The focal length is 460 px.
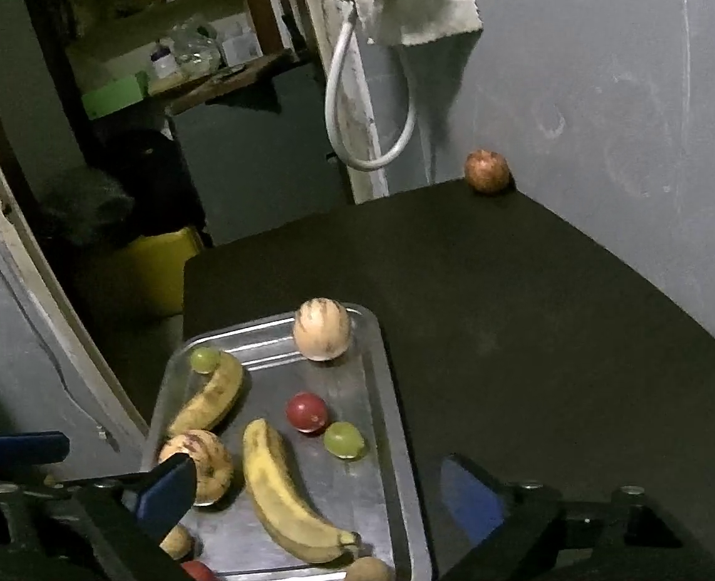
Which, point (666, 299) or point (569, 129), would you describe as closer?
point (666, 299)

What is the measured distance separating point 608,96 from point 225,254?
0.512 m

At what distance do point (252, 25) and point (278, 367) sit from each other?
1.879 metres

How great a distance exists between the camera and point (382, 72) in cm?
82.7

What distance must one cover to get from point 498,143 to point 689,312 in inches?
14.76

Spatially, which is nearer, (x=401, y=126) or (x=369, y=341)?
(x=369, y=341)

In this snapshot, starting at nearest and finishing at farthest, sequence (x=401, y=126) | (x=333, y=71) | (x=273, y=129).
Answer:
1. (x=333, y=71)
2. (x=401, y=126)
3. (x=273, y=129)

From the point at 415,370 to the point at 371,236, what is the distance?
243mm

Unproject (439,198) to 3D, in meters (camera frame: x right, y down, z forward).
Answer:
(0.117, -0.132, 0.651)

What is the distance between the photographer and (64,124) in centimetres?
164.6

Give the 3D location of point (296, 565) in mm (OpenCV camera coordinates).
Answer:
(-36, 171, 255)

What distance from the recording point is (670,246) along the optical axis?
1.268ft

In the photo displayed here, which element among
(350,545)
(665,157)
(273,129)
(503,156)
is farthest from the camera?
(273,129)

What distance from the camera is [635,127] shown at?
1.250 ft

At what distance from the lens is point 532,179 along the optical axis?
600 mm

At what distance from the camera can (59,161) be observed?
1.664m

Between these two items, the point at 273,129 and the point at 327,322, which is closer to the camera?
the point at 327,322

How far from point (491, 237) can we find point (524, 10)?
0.287m

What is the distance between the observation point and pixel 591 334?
0.382m

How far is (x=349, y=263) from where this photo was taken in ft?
1.784

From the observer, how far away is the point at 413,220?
60.8 centimetres

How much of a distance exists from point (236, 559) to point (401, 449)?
0.135 m

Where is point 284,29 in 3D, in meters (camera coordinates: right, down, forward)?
(-0.286, -1.133, 1.775)
